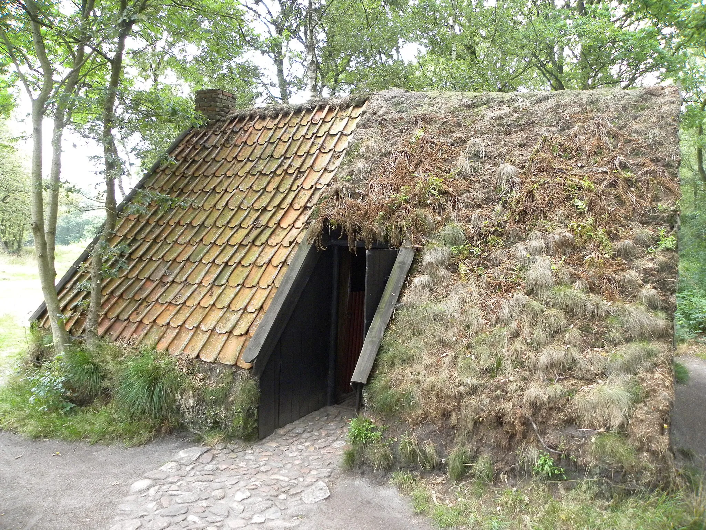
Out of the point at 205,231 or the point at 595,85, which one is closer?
the point at 205,231

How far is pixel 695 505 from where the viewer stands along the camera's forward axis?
3.00 meters

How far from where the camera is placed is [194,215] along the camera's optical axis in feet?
23.1

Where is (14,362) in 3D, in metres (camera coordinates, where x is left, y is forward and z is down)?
(5.46, 7.24, 1.57)

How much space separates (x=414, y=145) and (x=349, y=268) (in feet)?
6.64

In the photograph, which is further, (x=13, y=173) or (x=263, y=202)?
(x=13, y=173)

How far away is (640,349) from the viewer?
3.82 m

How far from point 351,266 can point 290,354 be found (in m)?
1.72

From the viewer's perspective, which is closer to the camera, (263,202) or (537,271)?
(537,271)

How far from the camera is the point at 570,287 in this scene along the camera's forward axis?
176 inches

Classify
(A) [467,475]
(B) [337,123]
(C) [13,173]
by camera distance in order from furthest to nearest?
(C) [13,173] → (B) [337,123] → (A) [467,475]

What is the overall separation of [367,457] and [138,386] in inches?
114

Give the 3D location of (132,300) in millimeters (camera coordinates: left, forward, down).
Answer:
(3169, 6453, 503)

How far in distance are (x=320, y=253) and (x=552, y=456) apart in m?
3.54

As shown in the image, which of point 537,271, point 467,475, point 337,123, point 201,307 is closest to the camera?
point 467,475

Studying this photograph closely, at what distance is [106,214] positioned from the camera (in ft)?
21.9

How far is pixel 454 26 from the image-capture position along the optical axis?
1722 centimetres

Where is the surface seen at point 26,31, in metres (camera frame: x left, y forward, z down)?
(4.38, 6.01, -3.13)

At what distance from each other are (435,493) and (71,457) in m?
4.09

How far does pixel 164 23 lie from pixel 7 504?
6.87 m

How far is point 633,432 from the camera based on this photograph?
11.0ft

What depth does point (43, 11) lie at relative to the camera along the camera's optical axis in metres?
5.69

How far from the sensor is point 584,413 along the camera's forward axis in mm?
3543
